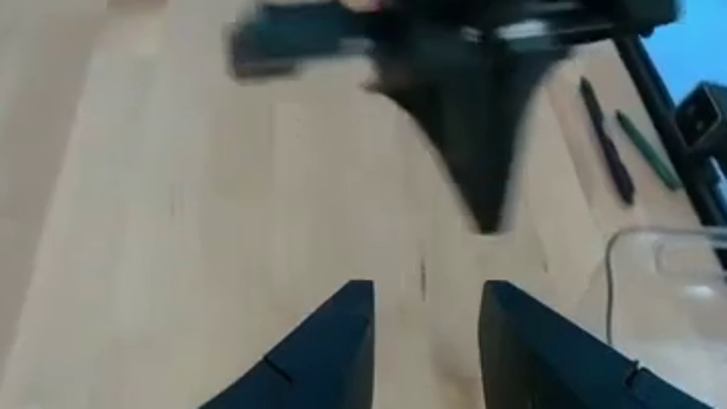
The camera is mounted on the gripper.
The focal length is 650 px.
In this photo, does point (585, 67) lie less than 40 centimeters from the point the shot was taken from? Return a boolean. False
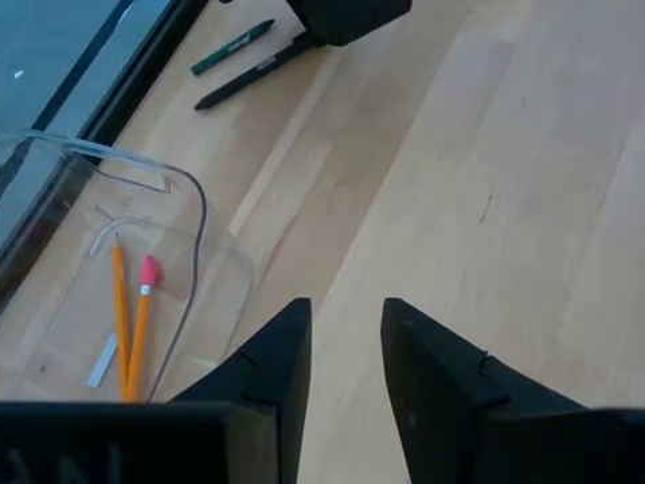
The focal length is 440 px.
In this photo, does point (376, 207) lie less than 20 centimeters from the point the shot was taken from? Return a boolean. False
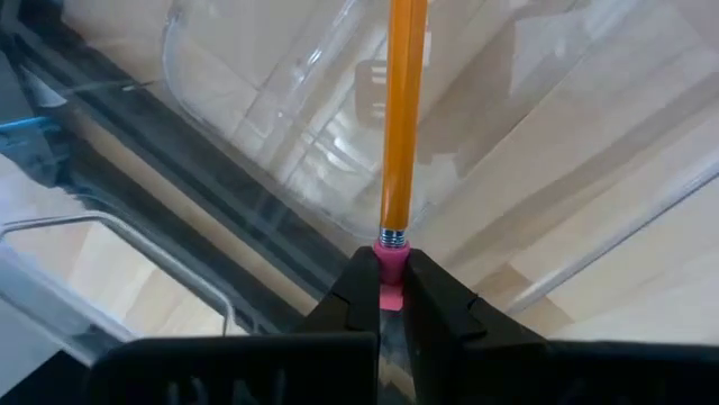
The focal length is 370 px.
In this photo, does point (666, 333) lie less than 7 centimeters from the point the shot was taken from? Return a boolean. False
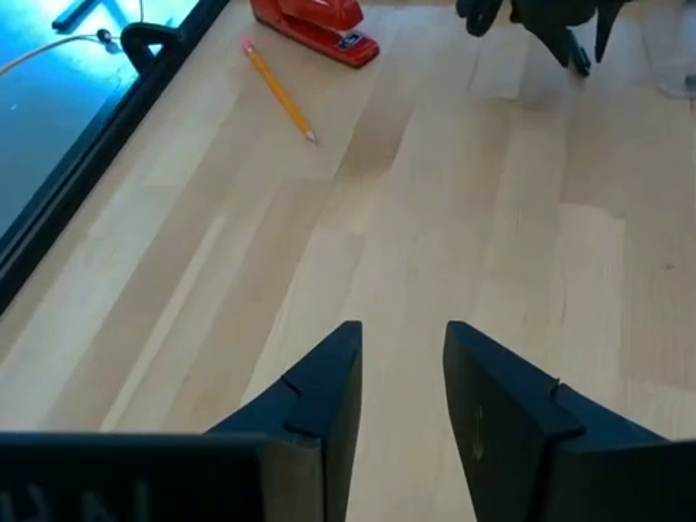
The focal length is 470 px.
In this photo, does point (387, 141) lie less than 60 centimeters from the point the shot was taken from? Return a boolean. True
